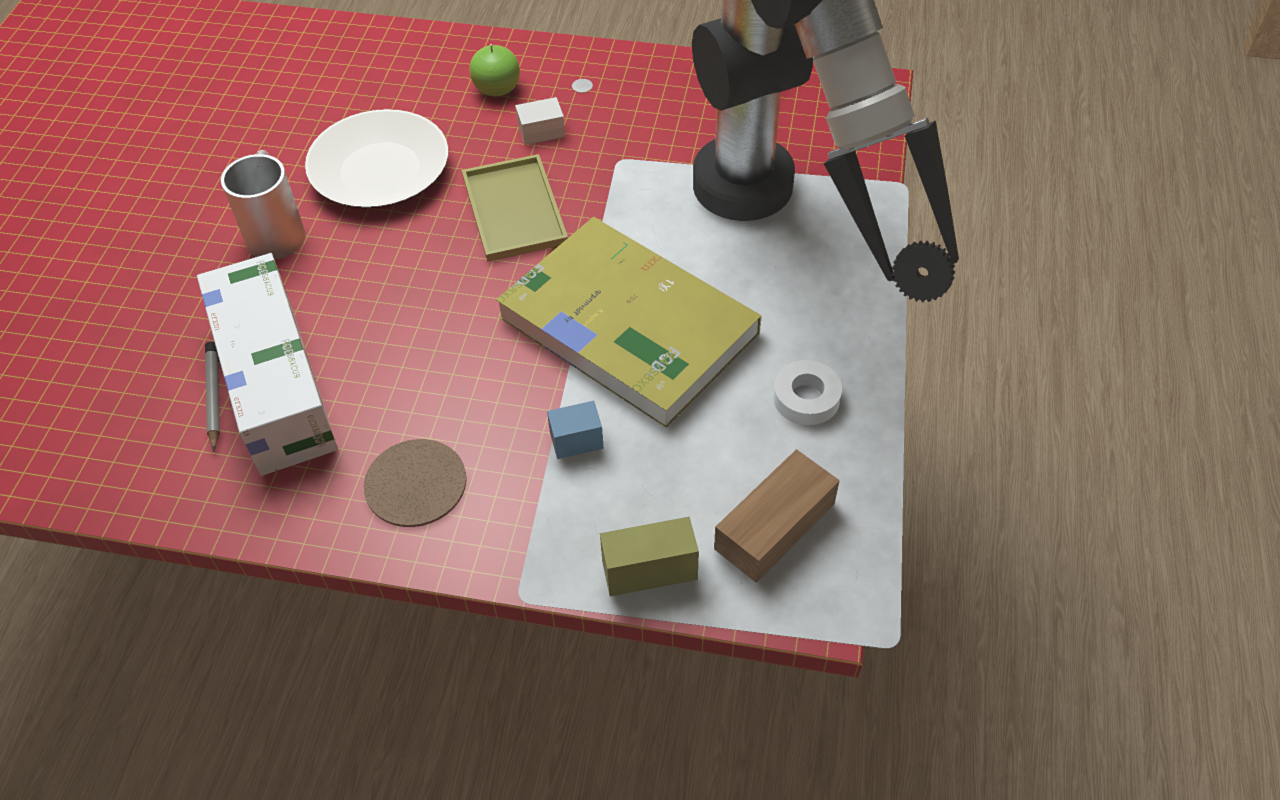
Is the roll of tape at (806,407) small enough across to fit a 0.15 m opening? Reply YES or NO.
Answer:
YES.
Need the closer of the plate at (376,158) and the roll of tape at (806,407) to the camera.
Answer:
roll of tape
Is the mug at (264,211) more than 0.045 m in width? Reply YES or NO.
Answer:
YES.
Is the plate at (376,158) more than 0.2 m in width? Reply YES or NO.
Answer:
NO.
